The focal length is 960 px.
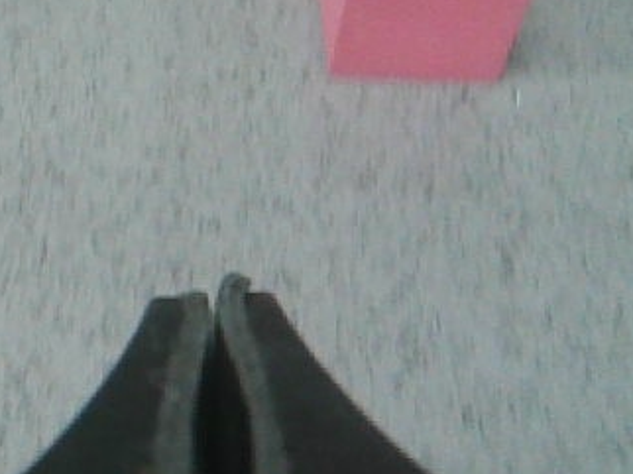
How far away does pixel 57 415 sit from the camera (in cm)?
24.4

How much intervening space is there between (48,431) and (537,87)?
0.656 feet

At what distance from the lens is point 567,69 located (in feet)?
1.138

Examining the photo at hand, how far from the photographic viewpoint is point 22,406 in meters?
0.244

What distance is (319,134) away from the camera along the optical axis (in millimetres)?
313

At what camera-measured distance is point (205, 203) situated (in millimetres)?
290

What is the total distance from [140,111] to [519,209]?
12.3cm

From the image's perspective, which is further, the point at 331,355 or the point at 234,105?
the point at 234,105

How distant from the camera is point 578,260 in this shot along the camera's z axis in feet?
0.975

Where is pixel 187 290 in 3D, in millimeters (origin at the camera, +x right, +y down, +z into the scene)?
(-37, 15, 279)

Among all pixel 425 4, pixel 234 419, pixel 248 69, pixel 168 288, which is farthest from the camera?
pixel 248 69

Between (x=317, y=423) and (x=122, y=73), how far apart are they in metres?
0.249

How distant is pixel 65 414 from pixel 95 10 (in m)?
0.155

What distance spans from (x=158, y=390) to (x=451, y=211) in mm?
216

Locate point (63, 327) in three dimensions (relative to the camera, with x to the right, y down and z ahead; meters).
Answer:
(-0.068, 0.025, 0.258)

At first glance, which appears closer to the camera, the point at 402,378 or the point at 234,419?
the point at 234,419

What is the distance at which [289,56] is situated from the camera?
1.093 ft

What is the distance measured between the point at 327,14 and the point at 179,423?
264mm

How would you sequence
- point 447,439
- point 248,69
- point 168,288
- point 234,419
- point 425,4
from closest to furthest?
point 234,419, point 447,439, point 168,288, point 425,4, point 248,69

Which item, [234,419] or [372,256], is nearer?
[234,419]

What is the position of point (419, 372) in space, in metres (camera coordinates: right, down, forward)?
(0.027, 0.036, 0.267)

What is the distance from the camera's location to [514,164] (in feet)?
1.039

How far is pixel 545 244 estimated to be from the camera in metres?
0.299
